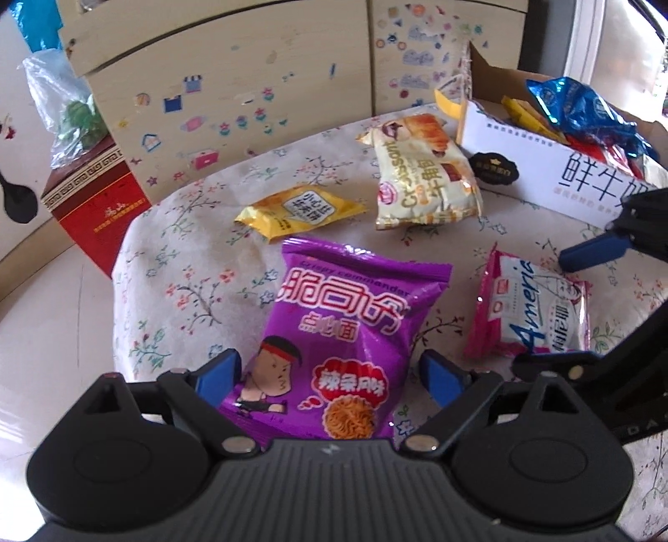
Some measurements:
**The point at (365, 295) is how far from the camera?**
0.142 m

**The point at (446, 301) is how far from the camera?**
0.174 m

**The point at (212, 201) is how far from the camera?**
0.256 m

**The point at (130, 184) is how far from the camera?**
0.415 m

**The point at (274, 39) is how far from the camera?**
0.214 m

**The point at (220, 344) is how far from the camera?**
0.171 m

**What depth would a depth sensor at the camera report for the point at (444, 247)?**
0.197 m

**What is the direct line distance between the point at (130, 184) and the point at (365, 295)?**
0.468 m

